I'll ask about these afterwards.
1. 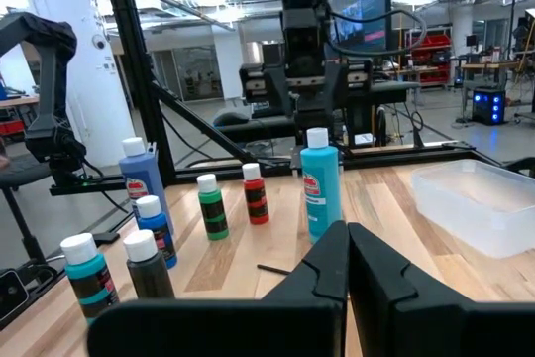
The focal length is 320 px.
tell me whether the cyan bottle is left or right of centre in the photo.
Left
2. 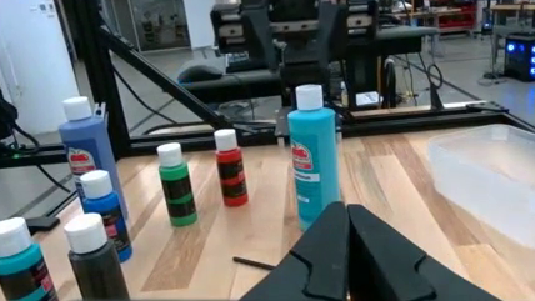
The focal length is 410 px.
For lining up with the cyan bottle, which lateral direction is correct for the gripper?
Left
